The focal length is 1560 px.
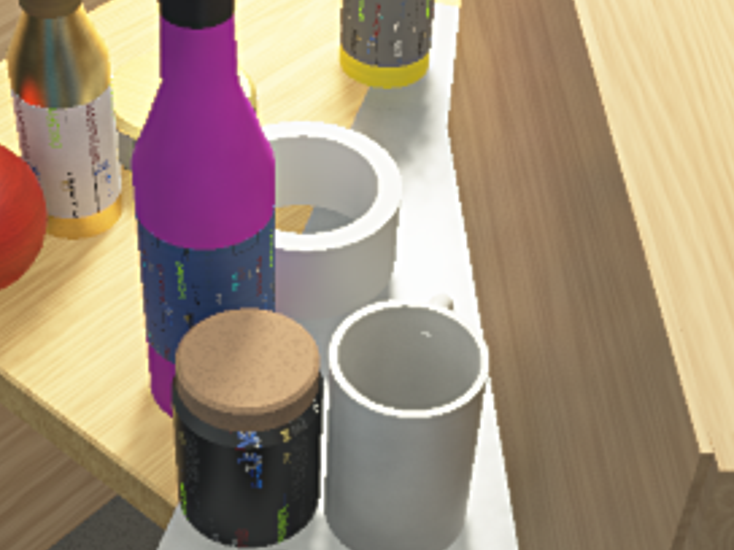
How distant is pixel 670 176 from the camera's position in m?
0.49

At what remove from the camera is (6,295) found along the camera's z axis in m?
0.79

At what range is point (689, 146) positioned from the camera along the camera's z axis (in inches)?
19.91

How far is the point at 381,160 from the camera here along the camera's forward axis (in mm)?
802

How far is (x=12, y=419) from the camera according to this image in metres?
1.28

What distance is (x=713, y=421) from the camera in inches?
16.57

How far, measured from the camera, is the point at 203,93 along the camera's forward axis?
2.012ft

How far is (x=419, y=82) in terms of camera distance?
931 millimetres
